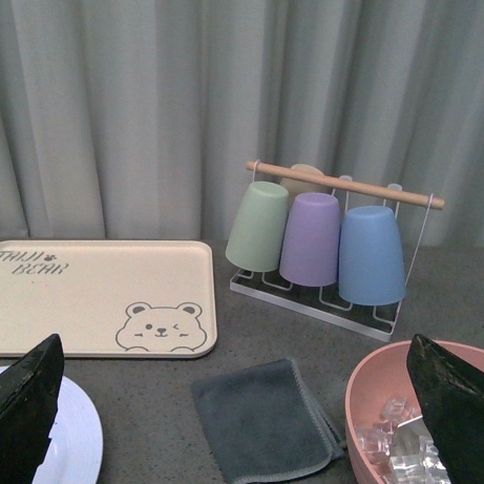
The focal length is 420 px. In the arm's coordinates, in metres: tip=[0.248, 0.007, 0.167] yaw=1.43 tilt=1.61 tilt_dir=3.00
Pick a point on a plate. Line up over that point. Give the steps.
Plate: at (67, 474)
Where the gripper would land: below the image
Offset right in the image ≈ -0.122 m
Offset up in the image ≈ 0.148 m
Image right, in the arm's axes = (cos(yaw), sin(yaw)) = (cos(1.43), sin(1.43)) = (0.140, 0.990)
Image up, in the arm's axes = (-sin(yaw), cos(yaw)) = (-0.990, 0.140)
Move = offset right * image right + offset up * image up = -0.122 * (0.140, 0.990) + 0.148 * (-0.990, 0.140) = (-0.164, -0.100) m
Target = tip + move = (0.248, 0.007) + (-0.164, -0.100) = (0.084, -0.093) m
Length of the move = sqrt((-0.164)^2 + (-0.100)^2) = 0.192 m
Lined up already (within 0.02 m)? 0.192 >= 0.02, so no
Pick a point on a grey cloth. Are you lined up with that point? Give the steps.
Grey cloth: at (270, 434)
Where the gripper would land: below the image
Offset right in the image ≈ 0.061 m
Offset up in the image ≈ 0.201 m
Image right, in the arm's axes = (cos(yaw), sin(yaw)) = (cos(1.43), sin(1.43)) = (0.140, 0.990)
Image up, in the arm's axes = (-sin(yaw), cos(yaw)) = (-0.990, 0.140)
Move = offset right * image right + offset up * image up = 0.061 * (0.140, 0.990) + 0.201 * (-0.990, 0.140) = (-0.190, 0.089) m
Target = tip + move = (0.248, 0.007) + (-0.190, 0.089) = (0.058, 0.096) m
Length of the move = sqrt((-0.190)^2 + 0.089^2) = 0.210 m
Lined up (within 0.02 m)? 0.210 >= 0.02, so no
